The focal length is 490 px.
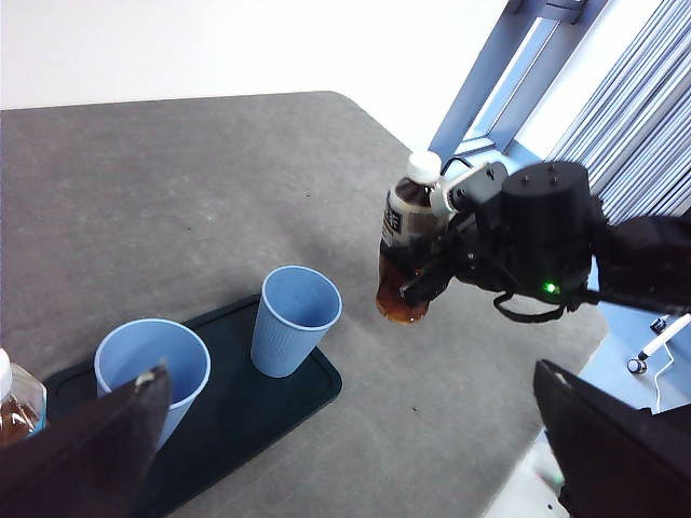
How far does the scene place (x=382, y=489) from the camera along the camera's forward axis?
1.685 feet

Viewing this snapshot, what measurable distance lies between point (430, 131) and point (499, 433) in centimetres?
137.8

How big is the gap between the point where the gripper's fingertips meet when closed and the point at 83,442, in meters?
0.060

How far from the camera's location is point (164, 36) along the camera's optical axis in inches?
30.89

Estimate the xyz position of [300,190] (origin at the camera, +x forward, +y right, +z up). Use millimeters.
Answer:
(847, -92, 120)

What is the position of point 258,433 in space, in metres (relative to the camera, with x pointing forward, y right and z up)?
(0.499, -0.096, -0.176)

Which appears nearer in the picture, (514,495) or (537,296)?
(537,296)

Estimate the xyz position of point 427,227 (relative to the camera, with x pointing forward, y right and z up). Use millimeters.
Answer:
(500, 75, 33)

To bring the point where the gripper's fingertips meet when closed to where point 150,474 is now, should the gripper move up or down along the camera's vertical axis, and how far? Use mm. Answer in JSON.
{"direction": "down", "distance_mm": 158}

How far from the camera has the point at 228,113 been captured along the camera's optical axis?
931 mm

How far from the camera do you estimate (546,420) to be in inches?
4.47

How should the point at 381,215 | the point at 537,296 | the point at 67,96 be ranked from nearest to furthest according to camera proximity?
the point at 537,296, the point at 67,96, the point at 381,215

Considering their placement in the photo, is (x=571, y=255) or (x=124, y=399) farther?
(x=571, y=255)

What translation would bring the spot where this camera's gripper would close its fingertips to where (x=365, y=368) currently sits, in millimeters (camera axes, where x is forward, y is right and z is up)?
(498, 14, -109)

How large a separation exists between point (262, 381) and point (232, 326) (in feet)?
0.260

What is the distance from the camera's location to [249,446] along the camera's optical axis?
485mm

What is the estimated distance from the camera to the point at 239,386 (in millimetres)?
527

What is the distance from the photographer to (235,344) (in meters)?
0.564

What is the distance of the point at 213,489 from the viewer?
17.57 inches

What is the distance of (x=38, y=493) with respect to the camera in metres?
0.078

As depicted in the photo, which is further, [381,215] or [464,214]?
[381,215]

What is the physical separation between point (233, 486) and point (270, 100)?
80.1 centimetres

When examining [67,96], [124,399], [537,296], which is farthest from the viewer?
[67,96]

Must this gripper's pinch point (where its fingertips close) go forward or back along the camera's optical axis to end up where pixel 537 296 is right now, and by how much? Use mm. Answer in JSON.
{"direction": "forward", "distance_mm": 302}

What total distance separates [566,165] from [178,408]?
35.2 cm

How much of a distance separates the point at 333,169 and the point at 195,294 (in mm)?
431

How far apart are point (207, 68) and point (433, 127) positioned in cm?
108.7
